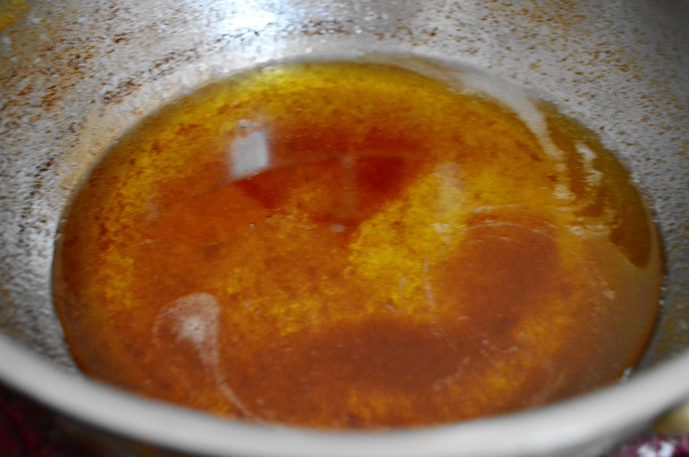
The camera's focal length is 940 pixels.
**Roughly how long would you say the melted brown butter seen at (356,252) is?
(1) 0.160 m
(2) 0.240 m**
(1) 0.160 m

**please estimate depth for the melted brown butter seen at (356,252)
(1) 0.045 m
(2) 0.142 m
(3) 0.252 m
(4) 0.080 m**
(3) 0.252 m

